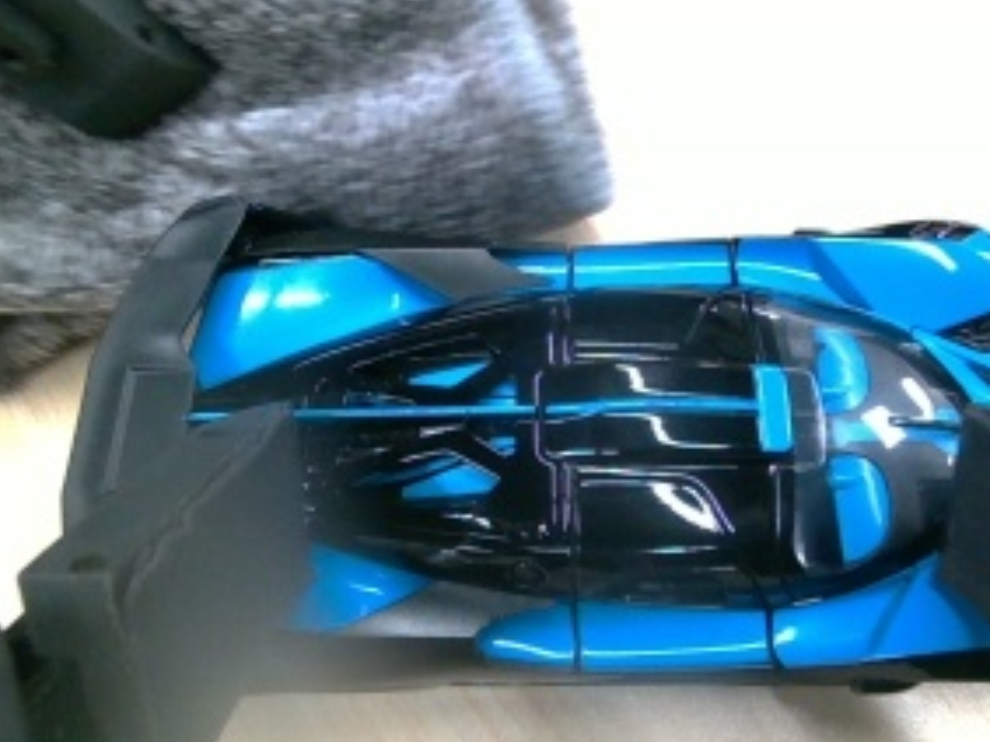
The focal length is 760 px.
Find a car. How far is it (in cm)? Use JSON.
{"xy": [631, 428], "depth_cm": 9.4}
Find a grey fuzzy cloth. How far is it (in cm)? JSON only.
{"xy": [390, 110], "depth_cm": 11.2}
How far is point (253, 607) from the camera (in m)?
0.072
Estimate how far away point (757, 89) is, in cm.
15.7
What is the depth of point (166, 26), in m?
0.108
